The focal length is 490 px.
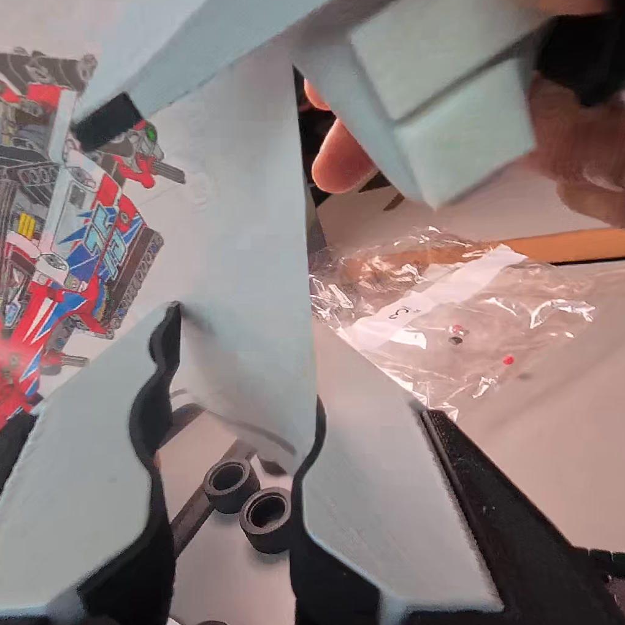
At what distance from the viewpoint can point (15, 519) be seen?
0.065 meters

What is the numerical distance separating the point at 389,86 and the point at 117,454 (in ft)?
0.248

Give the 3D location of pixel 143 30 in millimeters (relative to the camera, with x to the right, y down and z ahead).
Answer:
(-29, -46, 83)

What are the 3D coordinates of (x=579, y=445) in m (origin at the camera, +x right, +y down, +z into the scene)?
(0.167, 0.088, 0.341)

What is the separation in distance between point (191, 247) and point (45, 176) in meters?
0.037

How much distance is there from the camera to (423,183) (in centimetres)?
9.8

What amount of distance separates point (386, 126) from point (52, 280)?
0.284ft

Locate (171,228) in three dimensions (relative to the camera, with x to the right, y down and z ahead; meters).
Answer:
(-0.034, -0.019, 0.113)

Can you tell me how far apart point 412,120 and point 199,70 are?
37mm

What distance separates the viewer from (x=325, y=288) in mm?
522

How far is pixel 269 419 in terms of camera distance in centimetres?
12.4

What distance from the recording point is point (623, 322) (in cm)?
43.6

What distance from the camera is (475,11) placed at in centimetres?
8.2

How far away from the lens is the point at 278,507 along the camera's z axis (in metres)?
0.350

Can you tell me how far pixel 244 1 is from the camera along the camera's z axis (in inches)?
2.96

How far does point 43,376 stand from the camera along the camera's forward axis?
0.162m
